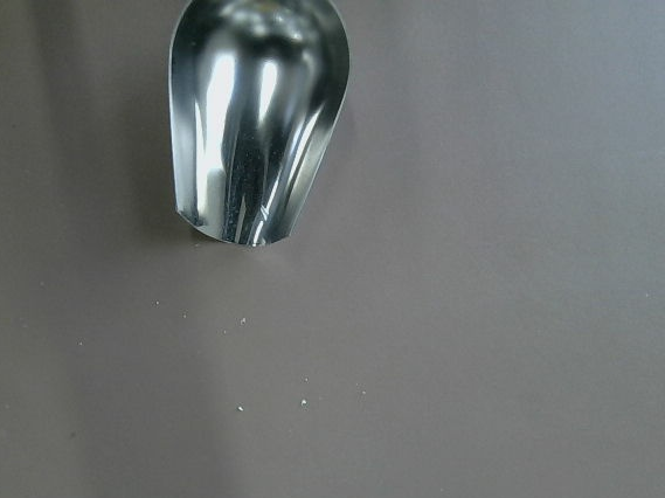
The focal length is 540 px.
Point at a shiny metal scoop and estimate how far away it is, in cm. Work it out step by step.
Position in the image: (258, 73)
Endpoints: (172, 122), (334, 122)
Span in the image = 334 - 172 = 162 px
Physical span ~ 8.8 cm
Depth = focal length * physical span / span in the image = 540 * 8.8 / 162 = 29.3 cm
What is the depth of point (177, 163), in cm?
29.6
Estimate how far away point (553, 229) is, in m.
0.33
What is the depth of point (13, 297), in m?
0.33
